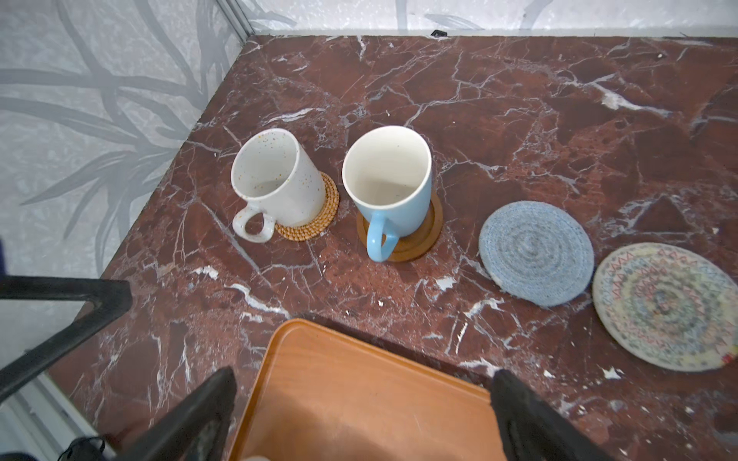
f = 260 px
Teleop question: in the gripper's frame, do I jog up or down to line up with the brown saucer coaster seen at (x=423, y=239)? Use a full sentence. In the gripper's own frame, pointing straight at the brown saucer coaster seen at (x=423, y=239) requires the gripper to move down.
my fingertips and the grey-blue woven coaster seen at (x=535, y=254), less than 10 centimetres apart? no
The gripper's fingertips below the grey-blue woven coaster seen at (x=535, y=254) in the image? Yes.
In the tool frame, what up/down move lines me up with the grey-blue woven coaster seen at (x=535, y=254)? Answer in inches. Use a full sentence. In gripper coordinates, the vertical correction needed to align with the grey-blue woven coaster seen at (x=535, y=254) is 2.2 inches down.
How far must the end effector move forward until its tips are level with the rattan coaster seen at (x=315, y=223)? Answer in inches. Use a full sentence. Measured along the approach axis, the fingertips are short of the rattan coaster seen at (x=315, y=223) by 10.7 inches.
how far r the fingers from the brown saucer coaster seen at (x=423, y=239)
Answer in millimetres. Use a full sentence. The brown saucer coaster seen at (x=423, y=239) sits 235 millimetres from the gripper's fingertips.
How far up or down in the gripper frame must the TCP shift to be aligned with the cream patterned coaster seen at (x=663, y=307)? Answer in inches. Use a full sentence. In the gripper frame, the vertical correction needed to align with the cream patterned coaster seen at (x=663, y=307) is 2.9 inches down.
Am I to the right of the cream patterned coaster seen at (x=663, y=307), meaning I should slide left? no
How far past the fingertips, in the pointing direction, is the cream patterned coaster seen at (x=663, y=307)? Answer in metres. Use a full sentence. The cream patterned coaster seen at (x=663, y=307) lies ahead of the gripper tips, along the gripper axis, by 0.116 metres.
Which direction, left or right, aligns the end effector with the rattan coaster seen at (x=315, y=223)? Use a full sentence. In this image, the rattan coaster seen at (x=315, y=223) sits on the gripper's left.
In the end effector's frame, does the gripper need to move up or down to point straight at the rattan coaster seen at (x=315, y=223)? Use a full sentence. In gripper coordinates, the vertical direction toward the rattan coaster seen at (x=315, y=223) is down.
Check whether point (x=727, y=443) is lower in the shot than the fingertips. Yes.
